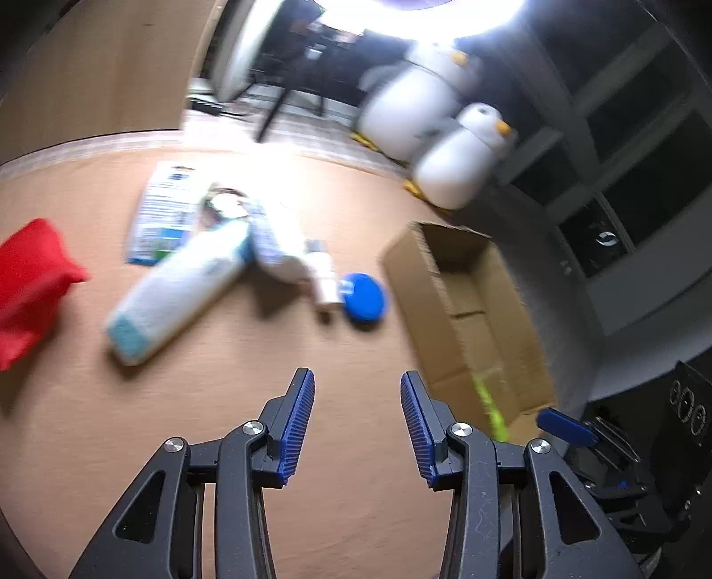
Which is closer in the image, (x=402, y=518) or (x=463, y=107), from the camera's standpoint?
(x=402, y=518)

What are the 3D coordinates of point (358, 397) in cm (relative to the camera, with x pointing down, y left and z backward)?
(8.1, -0.1, -22.4)

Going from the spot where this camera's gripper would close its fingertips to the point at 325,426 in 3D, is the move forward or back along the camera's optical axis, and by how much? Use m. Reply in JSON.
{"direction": "forward", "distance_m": 0.068}

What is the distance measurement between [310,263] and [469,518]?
22.5 cm

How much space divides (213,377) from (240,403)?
27mm

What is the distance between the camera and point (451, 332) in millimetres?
233

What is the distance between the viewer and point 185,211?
0.214 m

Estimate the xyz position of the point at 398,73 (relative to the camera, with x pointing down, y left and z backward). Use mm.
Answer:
(-396, -71, -347)

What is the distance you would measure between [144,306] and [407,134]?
440mm

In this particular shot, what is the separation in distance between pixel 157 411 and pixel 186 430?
0.024 m

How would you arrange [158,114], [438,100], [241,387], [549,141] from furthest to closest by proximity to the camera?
[549,141] > [438,100] > [158,114] > [241,387]

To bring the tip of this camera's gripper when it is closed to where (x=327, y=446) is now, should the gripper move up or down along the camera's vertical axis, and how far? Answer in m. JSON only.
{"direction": "down", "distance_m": 0.077}

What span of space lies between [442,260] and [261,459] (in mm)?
324

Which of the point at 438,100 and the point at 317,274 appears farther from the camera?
the point at 438,100

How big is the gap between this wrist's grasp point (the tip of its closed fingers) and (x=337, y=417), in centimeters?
9.7

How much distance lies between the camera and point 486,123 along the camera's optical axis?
301 millimetres

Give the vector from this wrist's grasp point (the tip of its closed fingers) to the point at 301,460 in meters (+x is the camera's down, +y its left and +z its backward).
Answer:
(0.083, 0.041, -0.046)

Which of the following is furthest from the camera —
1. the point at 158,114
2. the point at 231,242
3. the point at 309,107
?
the point at 309,107

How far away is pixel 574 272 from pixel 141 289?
1508mm

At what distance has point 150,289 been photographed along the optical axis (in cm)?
15.2

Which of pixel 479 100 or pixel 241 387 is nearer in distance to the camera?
pixel 241 387

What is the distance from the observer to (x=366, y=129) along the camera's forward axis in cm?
42.1

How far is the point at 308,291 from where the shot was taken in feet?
0.810

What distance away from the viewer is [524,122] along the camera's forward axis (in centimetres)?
56.7

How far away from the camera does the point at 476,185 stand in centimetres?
37.1

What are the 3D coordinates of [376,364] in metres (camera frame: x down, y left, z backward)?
(0.057, -0.018, -0.248)

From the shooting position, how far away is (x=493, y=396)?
302 mm
